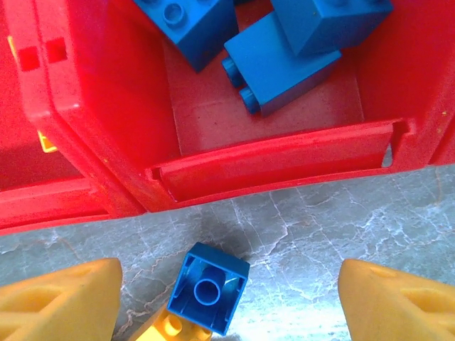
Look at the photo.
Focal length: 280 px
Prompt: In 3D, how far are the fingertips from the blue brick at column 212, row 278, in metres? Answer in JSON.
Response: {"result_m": 0.05}

